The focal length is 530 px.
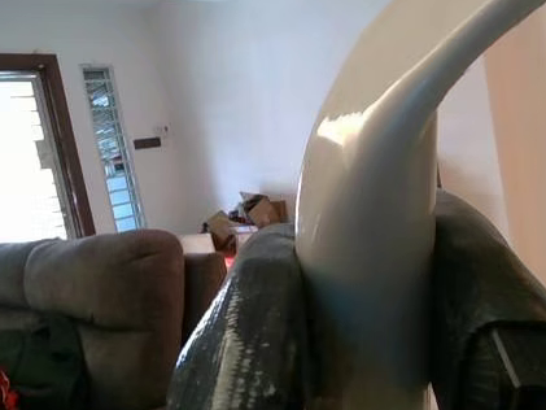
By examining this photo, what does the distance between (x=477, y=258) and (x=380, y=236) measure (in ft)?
0.047

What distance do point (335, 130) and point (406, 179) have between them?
0.039 ft

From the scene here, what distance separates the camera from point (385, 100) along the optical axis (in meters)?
0.063

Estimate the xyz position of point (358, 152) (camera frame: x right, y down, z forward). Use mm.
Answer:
(11, -7, 65)

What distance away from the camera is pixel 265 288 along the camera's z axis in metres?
0.068

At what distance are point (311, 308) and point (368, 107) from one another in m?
0.030

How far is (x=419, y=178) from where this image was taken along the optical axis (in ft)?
0.220

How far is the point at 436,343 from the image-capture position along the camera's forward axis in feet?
0.242

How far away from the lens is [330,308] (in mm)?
75

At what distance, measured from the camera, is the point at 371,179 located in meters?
0.066

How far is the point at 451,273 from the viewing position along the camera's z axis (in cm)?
7.2

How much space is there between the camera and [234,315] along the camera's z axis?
2.53 inches

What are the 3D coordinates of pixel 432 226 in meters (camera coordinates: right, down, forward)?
(0.023, 0.003, 0.074)

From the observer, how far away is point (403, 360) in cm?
7.8

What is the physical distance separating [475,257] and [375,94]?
0.026 meters

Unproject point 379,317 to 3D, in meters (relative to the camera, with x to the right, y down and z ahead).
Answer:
(0.015, 0.016, 0.074)
